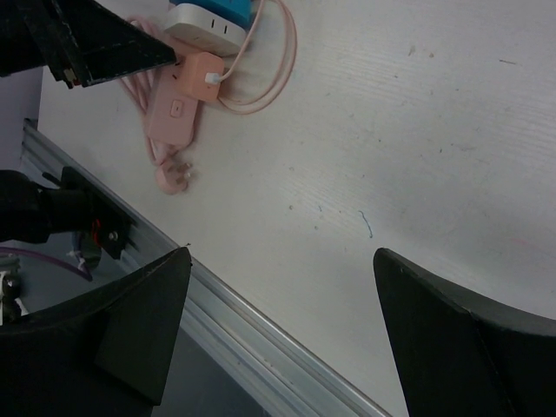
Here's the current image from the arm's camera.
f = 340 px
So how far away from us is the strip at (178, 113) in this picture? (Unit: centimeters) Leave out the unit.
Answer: 35.2
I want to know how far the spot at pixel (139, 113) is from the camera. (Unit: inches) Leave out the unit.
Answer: 17.4
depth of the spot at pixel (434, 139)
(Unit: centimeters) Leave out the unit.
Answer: 24.3
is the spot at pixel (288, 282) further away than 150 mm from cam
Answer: Yes.
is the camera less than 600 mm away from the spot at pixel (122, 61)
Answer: Yes.
